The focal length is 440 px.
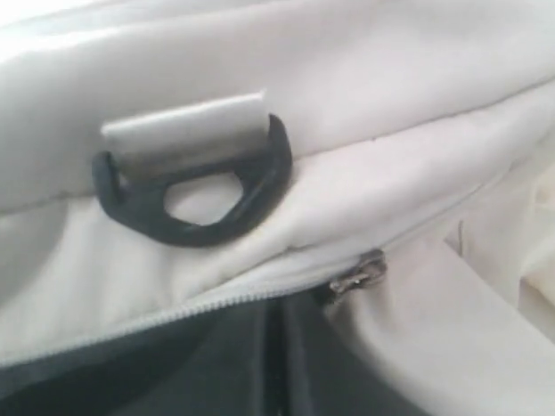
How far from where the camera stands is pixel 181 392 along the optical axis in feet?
0.22

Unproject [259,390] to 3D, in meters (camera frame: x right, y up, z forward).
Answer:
(-0.003, -0.028, 0.068)

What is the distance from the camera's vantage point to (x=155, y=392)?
0.217ft

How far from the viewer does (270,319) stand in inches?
3.74

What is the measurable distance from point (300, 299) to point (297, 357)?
0.074ft

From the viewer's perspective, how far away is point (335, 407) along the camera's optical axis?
0.06 m

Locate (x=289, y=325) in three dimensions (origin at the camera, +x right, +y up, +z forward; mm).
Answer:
(2, -24, 91)

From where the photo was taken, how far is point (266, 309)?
9.7cm

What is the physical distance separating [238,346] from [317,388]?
0.02 meters

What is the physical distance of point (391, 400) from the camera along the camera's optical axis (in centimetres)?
6.7

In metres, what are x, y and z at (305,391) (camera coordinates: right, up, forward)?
(0.004, -0.028, 0.068)

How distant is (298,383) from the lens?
7.1cm

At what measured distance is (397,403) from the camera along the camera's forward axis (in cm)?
6.7

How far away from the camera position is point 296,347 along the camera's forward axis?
82 millimetres
